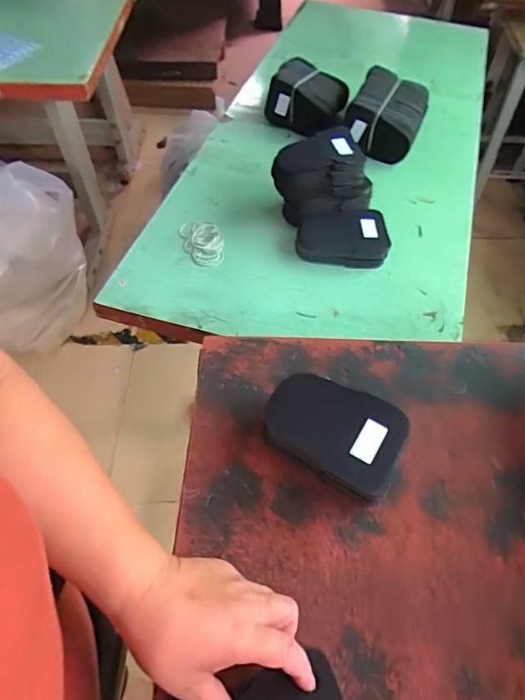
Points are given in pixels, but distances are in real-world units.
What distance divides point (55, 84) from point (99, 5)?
355mm

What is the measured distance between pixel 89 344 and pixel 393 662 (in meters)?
1.377

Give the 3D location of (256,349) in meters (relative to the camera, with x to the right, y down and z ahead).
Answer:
(-0.005, -0.002, 0.572)

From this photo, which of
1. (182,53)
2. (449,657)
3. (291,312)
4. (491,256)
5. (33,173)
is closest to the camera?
(449,657)

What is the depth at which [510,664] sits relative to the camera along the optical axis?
398mm

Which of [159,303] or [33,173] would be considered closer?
[159,303]

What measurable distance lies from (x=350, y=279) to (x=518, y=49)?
122.2 cm

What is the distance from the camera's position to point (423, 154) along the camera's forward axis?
0.891m

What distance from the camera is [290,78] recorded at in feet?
2.986

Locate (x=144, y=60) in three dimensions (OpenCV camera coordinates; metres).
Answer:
(-0.541, -1.349, 2.224)

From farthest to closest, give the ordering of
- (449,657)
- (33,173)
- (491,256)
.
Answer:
(491,256)
(33,173)
(449,657)

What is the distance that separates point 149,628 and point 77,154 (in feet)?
5.121

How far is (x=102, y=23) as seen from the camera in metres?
1.188

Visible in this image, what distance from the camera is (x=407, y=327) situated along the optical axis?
683mm

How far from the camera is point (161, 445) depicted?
133.3cm

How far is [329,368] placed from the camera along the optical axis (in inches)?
21.98

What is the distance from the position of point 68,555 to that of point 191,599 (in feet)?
0.295

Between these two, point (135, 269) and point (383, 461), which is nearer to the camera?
point (383, 461)

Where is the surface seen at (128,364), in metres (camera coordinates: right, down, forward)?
(-0.413, 0.042, 1.549)

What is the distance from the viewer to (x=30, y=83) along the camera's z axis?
1042 mm

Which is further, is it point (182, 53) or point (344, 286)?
point (182, 53)

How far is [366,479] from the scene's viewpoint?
44.0 centimetres

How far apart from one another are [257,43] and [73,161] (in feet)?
4.461
